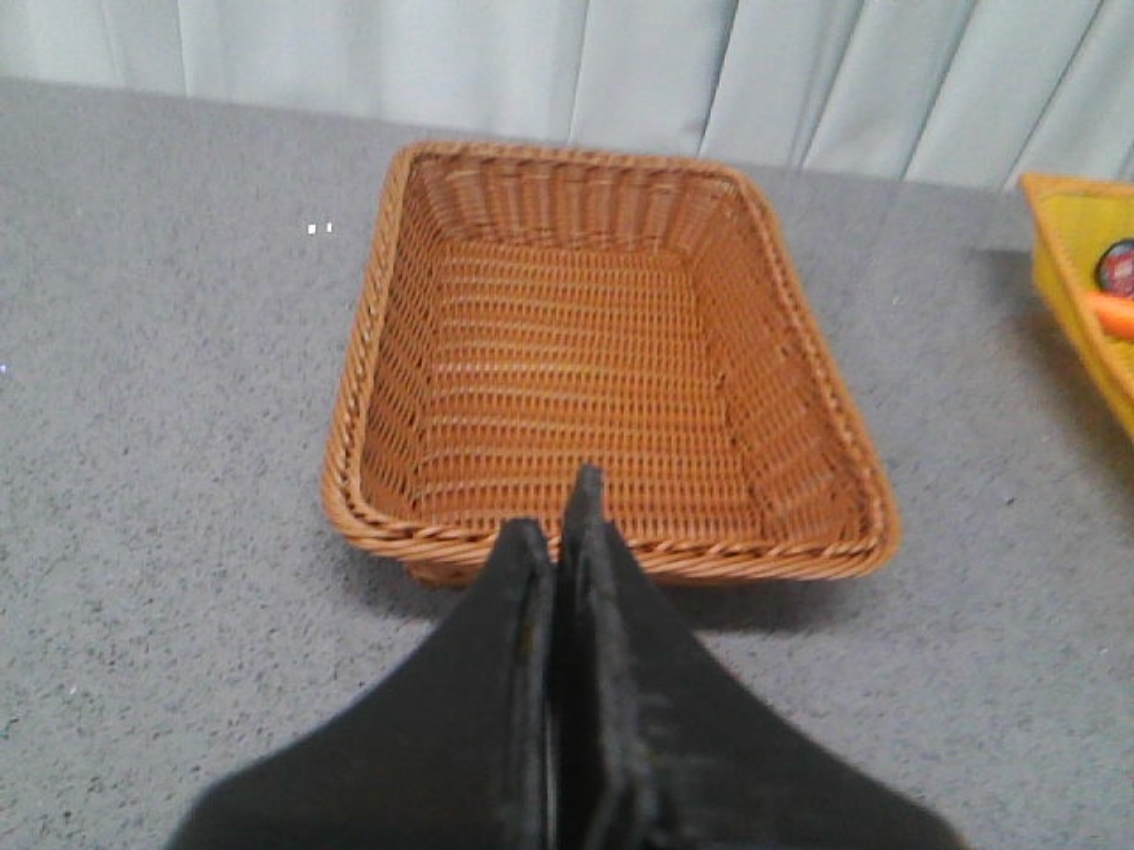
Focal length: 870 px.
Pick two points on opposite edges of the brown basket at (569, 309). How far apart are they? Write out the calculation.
Actual size ~ 24.3 cm
Opposite edges: (346, 363), (833, 363)
Size in pixels = 833 - 346 = 487 px
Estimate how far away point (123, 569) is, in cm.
38.5
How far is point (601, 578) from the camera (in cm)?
9.8
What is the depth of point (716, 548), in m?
0.35
